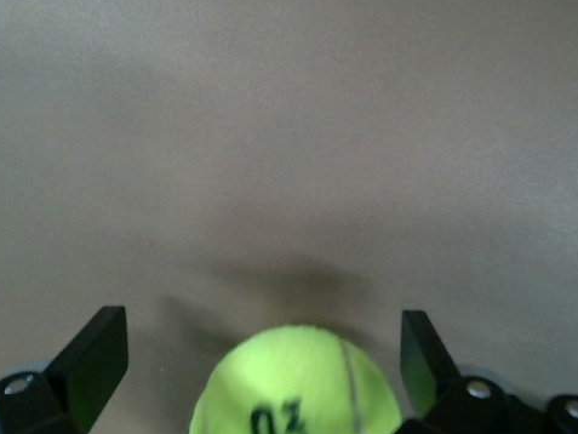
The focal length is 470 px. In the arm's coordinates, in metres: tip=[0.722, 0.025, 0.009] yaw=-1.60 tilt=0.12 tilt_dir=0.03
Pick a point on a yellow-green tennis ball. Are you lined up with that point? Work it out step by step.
Yellow-green tennis ball: pixel (297, 381)
Where the gripper would land: (267, 320)
Gap right in the picture: about 0.010 m
Gap up in the picture: about -0.008 m
Picture right, in the arm's axes = (cos(yaw), sin(yaw)) = (cos(-1.60), sin(-1.60)) = (-0.029, -1.000)
Picture up, in the arm's axes = (-sin(yaw), cos(yaw)) = (1.000, -0.029)
Move = gap right * picture right + gap up * picture up = 0.010 * (-0.029, -1.000) + (-0.008) * (1.000, -0.029) = (-0.008, -0.010) m
Goal = tip + move = (0.722, 0.025) + (-0.008, -0.010) = (0.714, 0.015) m
Distance to move = sqrt((-0.008)^2 + (-0.010)^2) = 0.013 m
Lined up (within 0.02 m)? 0.013 < 0.02, so yes
